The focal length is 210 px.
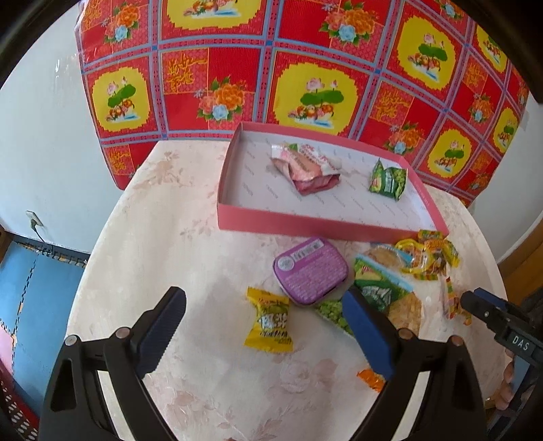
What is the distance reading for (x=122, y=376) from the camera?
4.2cm

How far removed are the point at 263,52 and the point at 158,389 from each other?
351mm

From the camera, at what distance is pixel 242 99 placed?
0.788ft

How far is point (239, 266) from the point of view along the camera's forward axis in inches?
6.64

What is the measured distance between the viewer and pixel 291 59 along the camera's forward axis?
193mm

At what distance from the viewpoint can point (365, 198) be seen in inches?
9.56

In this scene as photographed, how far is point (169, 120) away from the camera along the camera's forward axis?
259 mm

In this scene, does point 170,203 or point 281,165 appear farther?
point 281,165

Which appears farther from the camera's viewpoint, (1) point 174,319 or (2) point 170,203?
(2) point 170,203

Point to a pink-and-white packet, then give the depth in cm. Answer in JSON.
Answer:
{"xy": [307, 166], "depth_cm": 21.2}

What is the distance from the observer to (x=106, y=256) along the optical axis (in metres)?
0.151

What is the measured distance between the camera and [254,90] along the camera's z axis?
0.230 metres

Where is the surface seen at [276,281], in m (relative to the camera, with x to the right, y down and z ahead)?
(0.012, 0.041, 0.165)

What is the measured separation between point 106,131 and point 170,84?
0.152 m

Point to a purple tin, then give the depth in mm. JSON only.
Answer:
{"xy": [311, 270], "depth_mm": 155}

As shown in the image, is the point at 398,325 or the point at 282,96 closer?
the point at 398,325

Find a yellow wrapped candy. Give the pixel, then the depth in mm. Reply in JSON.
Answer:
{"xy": [270, 321], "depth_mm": 127}

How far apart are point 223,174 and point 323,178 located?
108 millimetres

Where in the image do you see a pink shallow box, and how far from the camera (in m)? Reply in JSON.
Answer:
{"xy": [305, 222], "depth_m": 0.174}

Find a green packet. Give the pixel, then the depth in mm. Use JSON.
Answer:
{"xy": [389, 180], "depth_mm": 237}

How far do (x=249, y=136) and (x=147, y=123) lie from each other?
165mm

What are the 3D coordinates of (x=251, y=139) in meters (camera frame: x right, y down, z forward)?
(-0.017, -0.135, 0.284)
